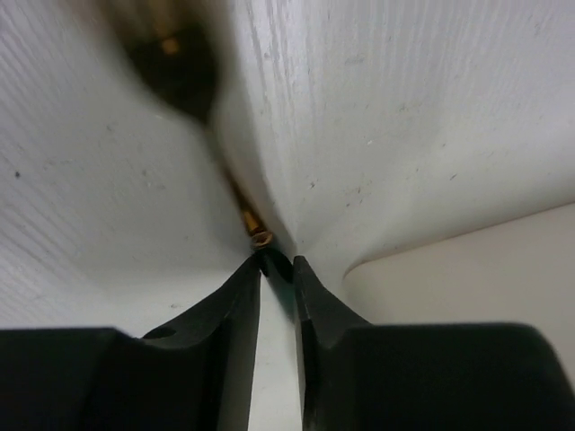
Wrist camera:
* **the surface at (260, 366) z-depth (centimeters):** 23.9
* **depth at the surface at (107, 269) (centimeters):** 12.9
* **z offset the surface at (84, 291) from the surface at (157, 135) (centimeters):** 3.7
* **the surface at (161, 101) distance from lens (centimeters):** 9.0
